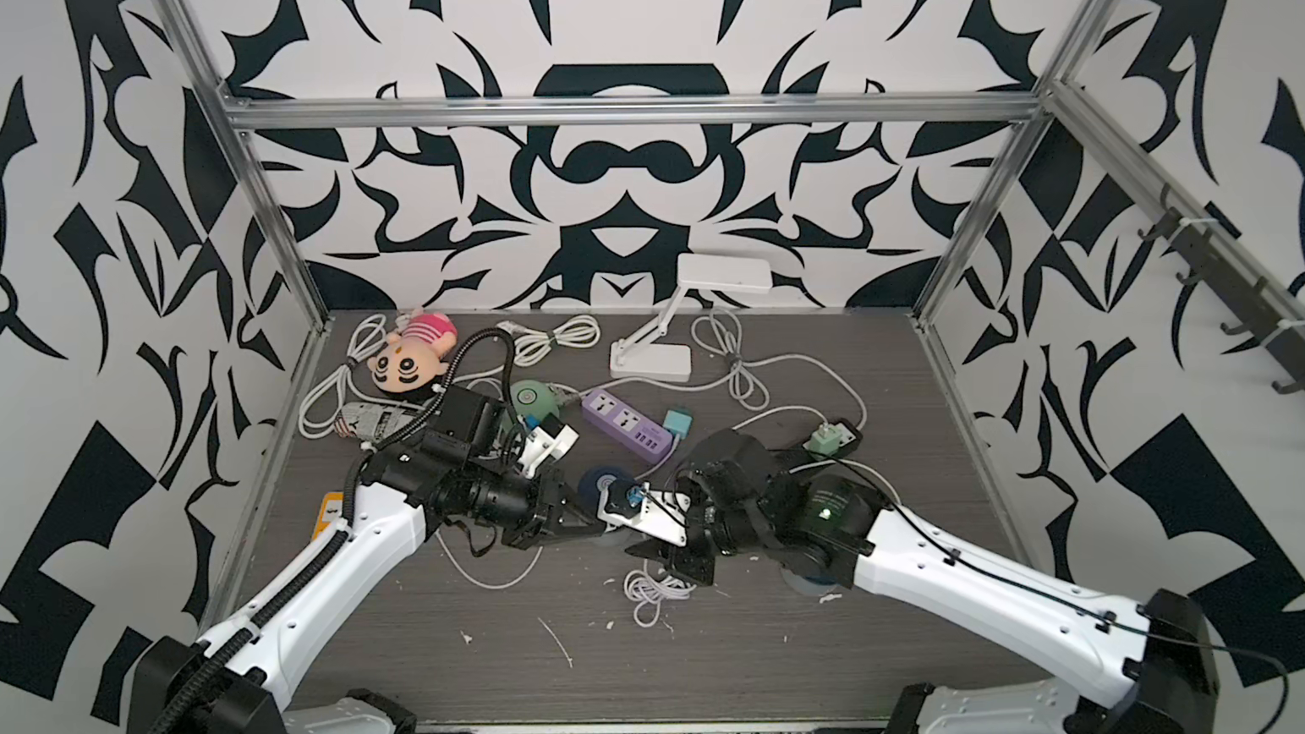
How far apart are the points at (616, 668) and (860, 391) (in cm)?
62.0
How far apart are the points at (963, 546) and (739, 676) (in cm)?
42.7
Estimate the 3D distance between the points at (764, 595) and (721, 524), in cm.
32.4
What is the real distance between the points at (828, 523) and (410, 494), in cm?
35.1
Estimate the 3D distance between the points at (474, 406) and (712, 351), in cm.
62.7
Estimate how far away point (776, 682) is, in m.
0.820
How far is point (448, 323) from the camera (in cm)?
112.5
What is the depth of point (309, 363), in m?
1.207
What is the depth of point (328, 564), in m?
0.484
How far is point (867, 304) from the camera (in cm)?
125.0
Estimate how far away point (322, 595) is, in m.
0.465
